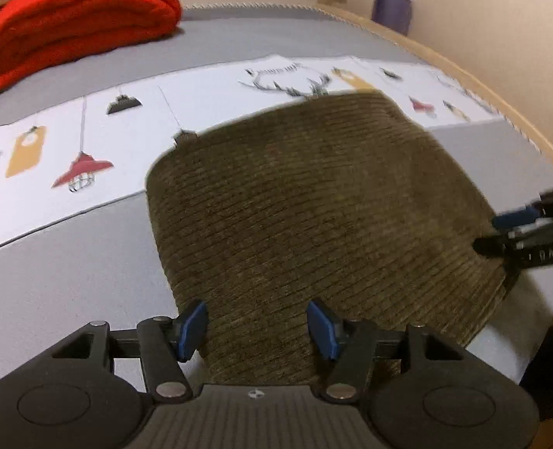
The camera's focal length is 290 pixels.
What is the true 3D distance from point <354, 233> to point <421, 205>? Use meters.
0.088 meters
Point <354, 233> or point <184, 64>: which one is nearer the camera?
Point <354, 233>
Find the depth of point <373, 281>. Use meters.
0.173 meters
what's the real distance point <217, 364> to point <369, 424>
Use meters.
0.112 meters
